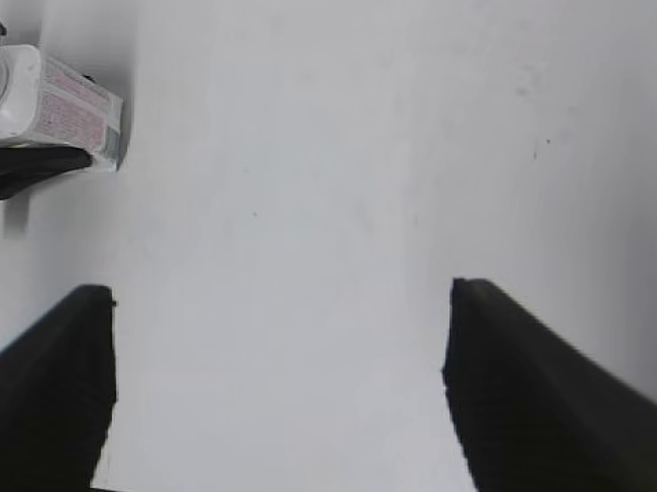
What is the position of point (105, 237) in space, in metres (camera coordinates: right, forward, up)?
(-0.154, 0.464, 0.006)

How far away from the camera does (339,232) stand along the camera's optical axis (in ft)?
1.364

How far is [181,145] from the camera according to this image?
457mm

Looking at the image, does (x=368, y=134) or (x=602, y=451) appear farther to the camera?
(x=368, y=134)

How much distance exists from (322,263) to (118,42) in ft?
0.762

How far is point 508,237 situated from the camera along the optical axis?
387 mm

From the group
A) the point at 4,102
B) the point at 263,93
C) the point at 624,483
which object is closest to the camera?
the point at 624,483

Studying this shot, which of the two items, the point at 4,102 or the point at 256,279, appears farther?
the point at 256,279

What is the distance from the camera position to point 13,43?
516 mm

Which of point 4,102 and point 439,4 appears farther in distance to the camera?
point 439,4

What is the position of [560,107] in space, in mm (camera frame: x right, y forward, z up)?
(131, 388, 79)

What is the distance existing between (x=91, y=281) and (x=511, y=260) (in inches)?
10.81

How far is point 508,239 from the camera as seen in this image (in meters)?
0.386

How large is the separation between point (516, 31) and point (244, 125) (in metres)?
0.179

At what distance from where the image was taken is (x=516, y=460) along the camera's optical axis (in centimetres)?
9.7

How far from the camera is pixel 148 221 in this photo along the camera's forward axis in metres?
0.456

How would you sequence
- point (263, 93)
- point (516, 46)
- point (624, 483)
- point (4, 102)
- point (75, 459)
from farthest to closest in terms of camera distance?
point (263, 93) > point (516, 46) > point (4, 102) > point (75, 459) > point (624, 483)

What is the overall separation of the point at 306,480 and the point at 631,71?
0.960 feet

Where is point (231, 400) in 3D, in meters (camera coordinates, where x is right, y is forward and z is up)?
(-0.059, 0.421, -0.094)

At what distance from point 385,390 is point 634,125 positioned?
19.9 centimetres

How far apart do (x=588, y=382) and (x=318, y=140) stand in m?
0.352

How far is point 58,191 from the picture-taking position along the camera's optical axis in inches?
18.95

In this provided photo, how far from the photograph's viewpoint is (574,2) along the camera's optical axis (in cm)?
39.5
